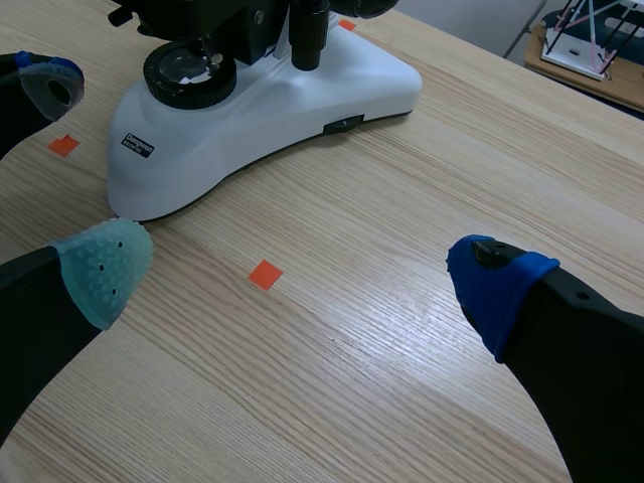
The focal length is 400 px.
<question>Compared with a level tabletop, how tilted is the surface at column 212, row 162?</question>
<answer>89°</answer>
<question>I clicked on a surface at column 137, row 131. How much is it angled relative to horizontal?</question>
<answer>19°</answer>
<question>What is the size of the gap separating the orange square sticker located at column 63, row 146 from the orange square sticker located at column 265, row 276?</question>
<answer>19.7 cm</answer>
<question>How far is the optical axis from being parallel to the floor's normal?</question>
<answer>29°</answer>
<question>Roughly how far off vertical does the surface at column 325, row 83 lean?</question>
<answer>72°</answer>
